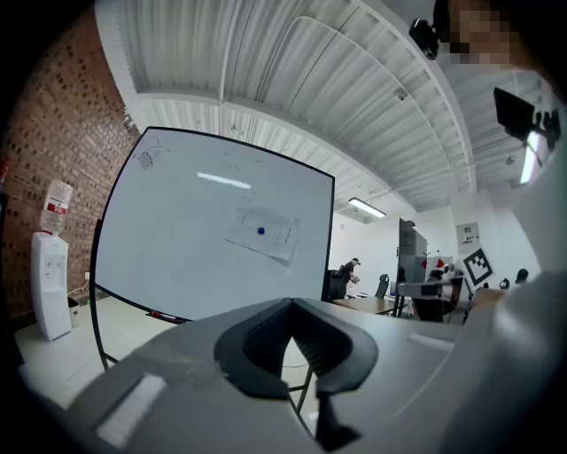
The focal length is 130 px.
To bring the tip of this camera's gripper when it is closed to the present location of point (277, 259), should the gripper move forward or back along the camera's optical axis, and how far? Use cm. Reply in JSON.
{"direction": "forward", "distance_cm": 48.4}

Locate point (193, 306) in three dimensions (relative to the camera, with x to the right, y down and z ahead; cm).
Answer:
(-37.9, 32.8, 44.6)

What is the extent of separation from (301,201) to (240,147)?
1.404 ft

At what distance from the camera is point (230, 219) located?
55.0cm

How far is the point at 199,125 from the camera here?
149.5 cm

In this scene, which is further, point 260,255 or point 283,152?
point 283,152

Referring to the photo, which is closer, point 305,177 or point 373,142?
point 305,177

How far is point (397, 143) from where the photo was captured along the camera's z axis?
121.1cm

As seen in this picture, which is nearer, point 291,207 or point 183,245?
point 183,245

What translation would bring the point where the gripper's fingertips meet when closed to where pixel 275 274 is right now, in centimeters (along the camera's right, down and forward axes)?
(-5.1, 15.7, 47.0)

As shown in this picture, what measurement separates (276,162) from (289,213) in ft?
0.93

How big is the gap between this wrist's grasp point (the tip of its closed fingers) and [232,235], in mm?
490

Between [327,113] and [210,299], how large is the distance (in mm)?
1877

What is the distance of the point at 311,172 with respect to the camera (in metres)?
0.74

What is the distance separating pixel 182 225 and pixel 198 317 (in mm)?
396

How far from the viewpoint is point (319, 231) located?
27.20 inches

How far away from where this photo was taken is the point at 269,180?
2.098ft

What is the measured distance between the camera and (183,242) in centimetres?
47.1

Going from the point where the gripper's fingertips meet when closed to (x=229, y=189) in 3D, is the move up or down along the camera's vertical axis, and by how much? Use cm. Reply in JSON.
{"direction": "up", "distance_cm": 22.7}

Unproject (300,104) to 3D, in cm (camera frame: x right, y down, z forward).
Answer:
(17.3, -133.3, 113.4)

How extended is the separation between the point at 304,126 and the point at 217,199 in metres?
1.45

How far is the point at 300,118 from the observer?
131.6 cm

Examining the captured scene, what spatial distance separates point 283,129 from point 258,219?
1.55m

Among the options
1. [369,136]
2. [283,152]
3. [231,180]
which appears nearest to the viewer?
[231,180]

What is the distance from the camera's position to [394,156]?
1406mm

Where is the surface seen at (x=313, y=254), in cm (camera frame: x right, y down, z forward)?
(14.3, 13.8, 65.8)

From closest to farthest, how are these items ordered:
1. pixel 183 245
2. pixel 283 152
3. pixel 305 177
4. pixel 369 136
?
pixel 183 245, pixel 305 177, pixel 369 136, pixel 283 152
